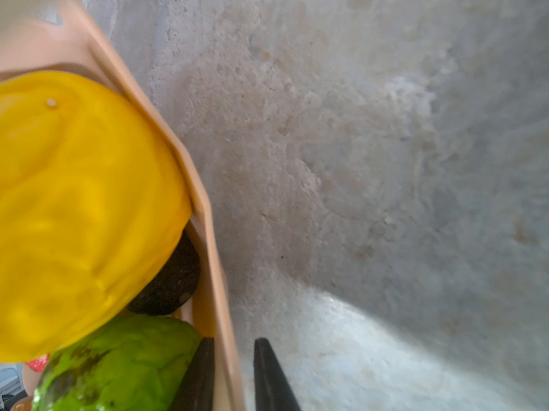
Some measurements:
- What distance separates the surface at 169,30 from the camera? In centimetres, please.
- 13.4 centimetres
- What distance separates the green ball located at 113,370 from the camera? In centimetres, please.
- 7.6 centimetres
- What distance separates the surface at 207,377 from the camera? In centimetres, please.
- 7.2 centimetres
